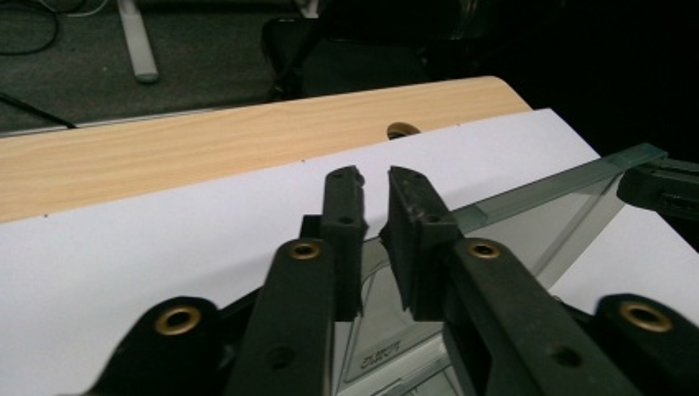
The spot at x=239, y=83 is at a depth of 130.0cm.
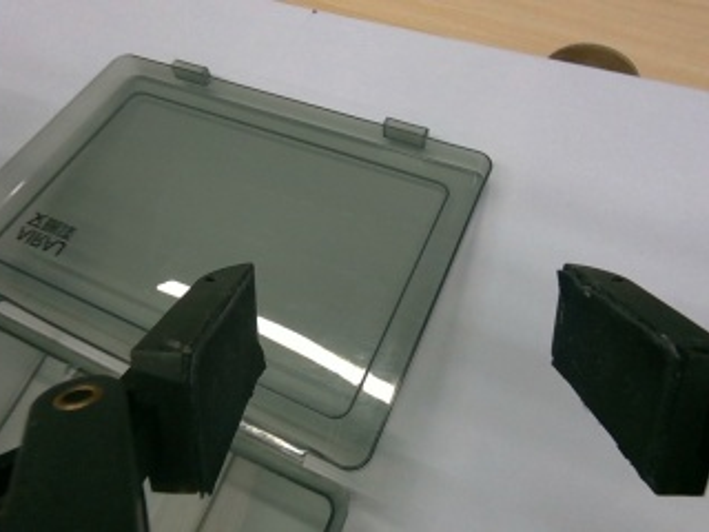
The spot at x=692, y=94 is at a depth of 20.8cm.
